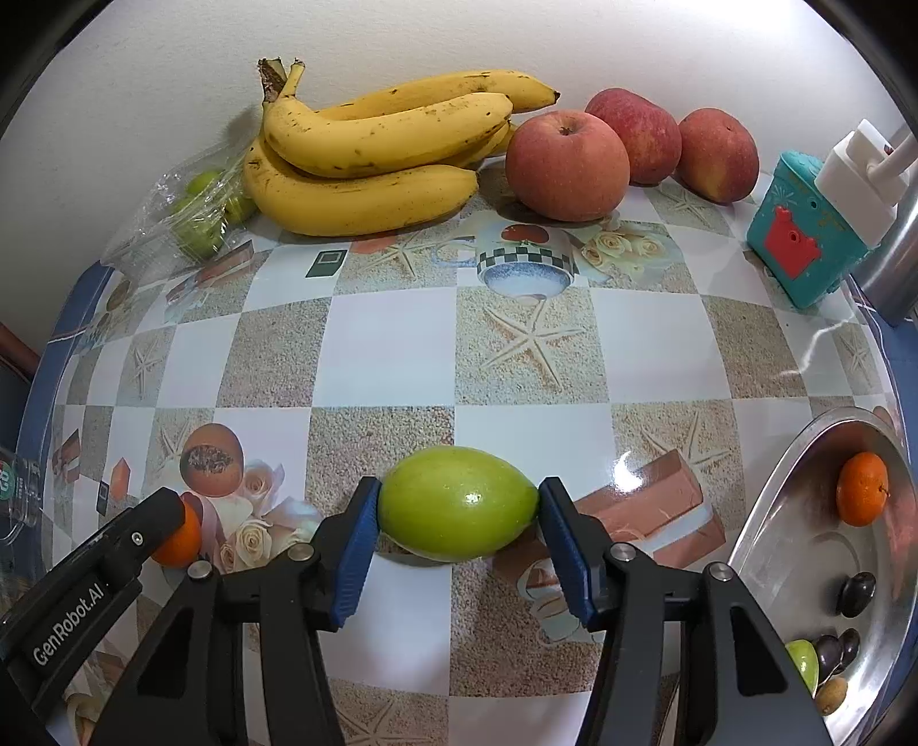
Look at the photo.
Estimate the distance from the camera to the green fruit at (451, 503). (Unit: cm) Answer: 10.0
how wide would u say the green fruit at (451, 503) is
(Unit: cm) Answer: 4.9
